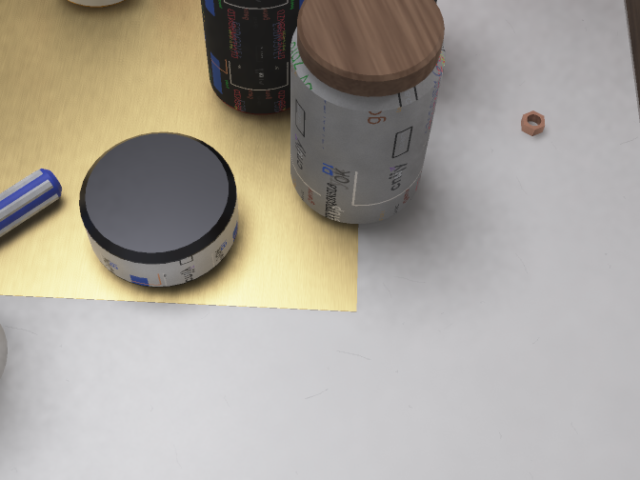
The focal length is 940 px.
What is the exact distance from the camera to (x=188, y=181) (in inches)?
20.03

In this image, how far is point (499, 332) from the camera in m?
0.508

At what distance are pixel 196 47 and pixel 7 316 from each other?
8.37 inches

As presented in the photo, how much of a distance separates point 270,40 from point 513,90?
169 millimetres

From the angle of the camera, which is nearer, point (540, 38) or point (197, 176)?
point (197, 176)

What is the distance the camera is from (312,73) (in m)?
0.445

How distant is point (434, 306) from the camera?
1.688 feet

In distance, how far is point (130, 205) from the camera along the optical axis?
0.500 m

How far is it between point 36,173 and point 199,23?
158mm

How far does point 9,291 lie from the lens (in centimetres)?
51.1

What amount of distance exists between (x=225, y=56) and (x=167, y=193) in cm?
9.0

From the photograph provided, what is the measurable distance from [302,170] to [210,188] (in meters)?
0.051

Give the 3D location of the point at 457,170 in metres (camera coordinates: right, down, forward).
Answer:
(0.082, -0.041, 0.560)

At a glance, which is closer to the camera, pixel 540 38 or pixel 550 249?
pixel 550 249

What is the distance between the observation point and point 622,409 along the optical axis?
48.8cm

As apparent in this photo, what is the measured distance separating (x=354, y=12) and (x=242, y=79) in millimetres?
116

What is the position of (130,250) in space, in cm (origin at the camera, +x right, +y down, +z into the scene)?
(-9.9, 0.5, 48.6)

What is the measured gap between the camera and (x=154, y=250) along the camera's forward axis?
48.6 centimetres

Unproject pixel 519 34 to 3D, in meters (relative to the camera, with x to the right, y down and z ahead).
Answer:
(0.130, -0.134, 0.617)

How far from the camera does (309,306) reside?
51.2 centimetres
